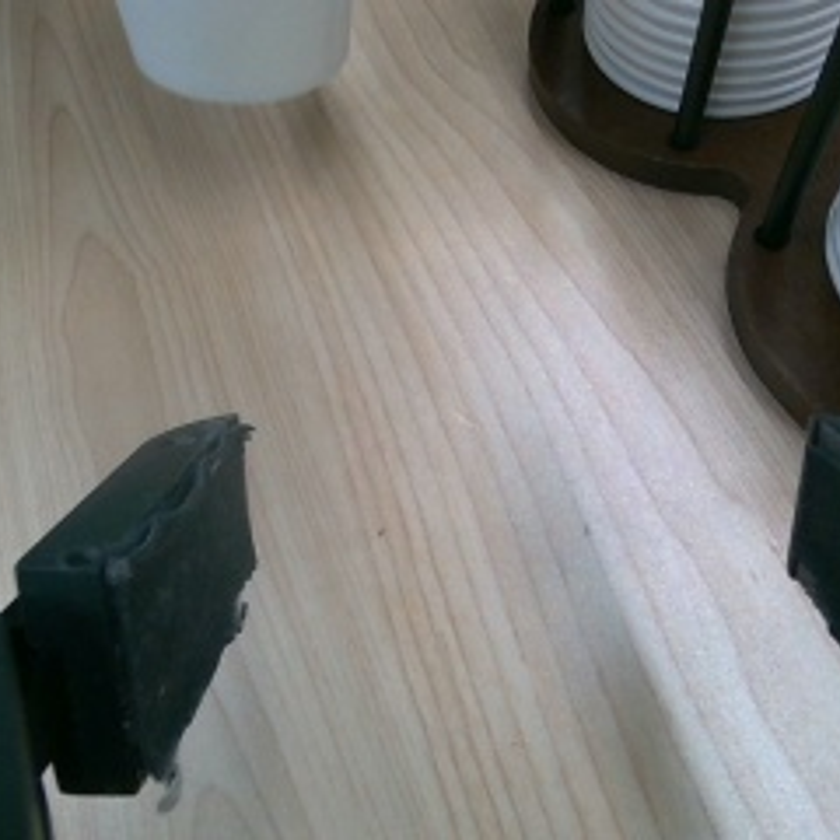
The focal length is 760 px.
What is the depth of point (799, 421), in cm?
17.5
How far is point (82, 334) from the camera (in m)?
0.209
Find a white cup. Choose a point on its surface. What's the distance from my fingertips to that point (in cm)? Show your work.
Where the fingertips would meet: at (520, 464), depth ≈ 11.2 cm
White cup: at (229, 50), depth ≈ 17.3 cm
Ahead = object depth − fingertip depth = 17.3 − 11.2 = 6.1 cm
Right of the fingertips ≈ -6.2 cm
Down from the fingertips ≈ -9.1 cm
Straight-line distance = √(ahead² + right² + down²) = √(6.1² + (-6.2)² + (-9.1)²) = 12.6 cm
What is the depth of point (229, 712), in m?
0.162
